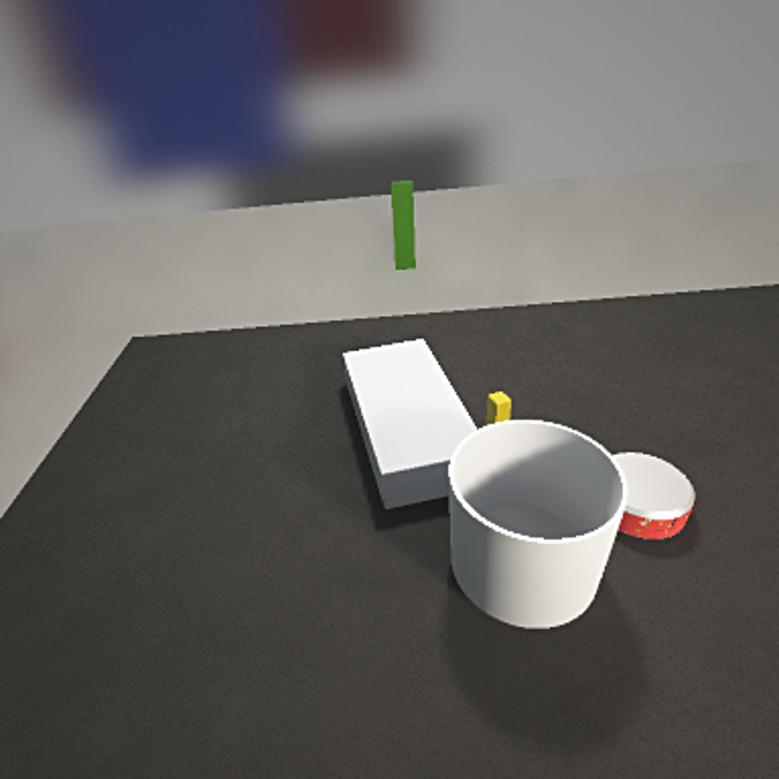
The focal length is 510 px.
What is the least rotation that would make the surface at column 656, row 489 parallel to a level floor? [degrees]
0
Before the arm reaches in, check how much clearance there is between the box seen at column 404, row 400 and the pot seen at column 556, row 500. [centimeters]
3
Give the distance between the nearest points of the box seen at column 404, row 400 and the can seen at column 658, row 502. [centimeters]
10
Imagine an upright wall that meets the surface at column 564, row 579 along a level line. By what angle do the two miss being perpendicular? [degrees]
89
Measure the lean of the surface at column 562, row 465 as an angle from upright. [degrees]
1
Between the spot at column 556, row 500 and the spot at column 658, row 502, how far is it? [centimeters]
9
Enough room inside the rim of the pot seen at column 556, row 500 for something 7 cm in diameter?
yes
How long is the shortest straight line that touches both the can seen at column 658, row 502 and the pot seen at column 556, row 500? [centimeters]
3
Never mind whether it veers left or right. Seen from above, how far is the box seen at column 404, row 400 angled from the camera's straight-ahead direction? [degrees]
11
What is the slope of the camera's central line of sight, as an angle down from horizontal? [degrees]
36
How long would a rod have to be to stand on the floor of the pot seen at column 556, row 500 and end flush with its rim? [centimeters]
10
